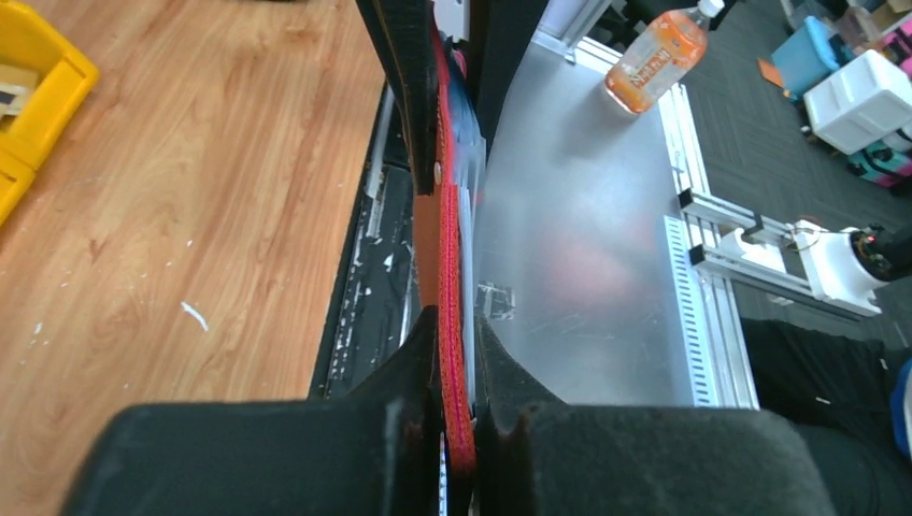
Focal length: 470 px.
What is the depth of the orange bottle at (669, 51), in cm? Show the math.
True size ~ 9.3 cm
Edges: (646, 28), (688, 70)
Apparent size = sqrt((688 - 646)**2 + (70 - 28)**2) = 59 px
Depth = focal length * true size / apparent size = 470 * 9.3 / 59 = 74.1 cm
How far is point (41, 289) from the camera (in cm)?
36.7
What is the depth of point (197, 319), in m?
0.41
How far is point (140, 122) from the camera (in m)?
0.46
